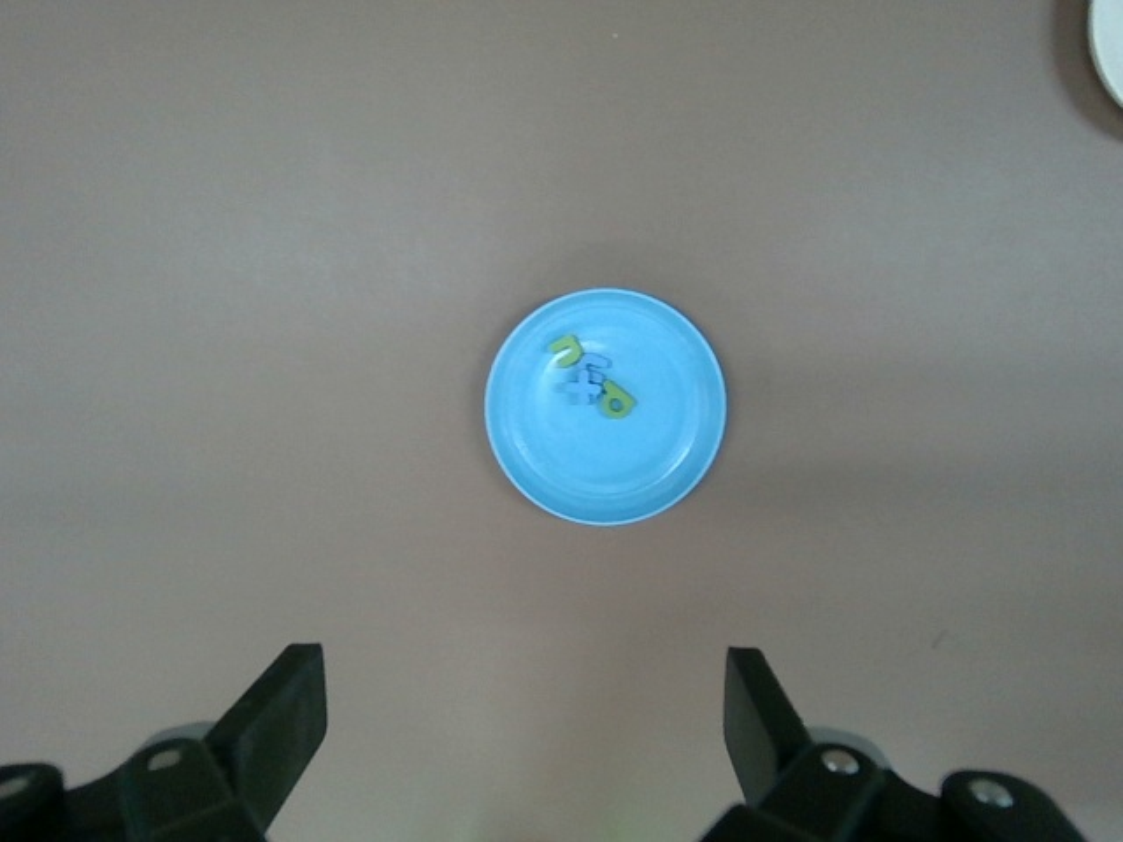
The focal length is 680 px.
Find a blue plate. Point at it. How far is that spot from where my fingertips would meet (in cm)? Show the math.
Where the fingertips would meet: at (524, 685), depth ≈ 16.4 cm
Blue plate: at (606, 386), depth ≈ 57.7 cm
Ahead = object depth − fingertip depth = 57.7 − 16.4 = 41.3 cm
Right of the fingertips ≈ 4.4 cm
Down from the fingertips ≈ -9.8 cm
Straight-line distance = √(ahead² + right² + down²) = √(41.3² + 4.4² + (-9.8)²) = 42.7 cm
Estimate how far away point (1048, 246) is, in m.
0.562
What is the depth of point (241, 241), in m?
0.572
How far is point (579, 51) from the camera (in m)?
0.541
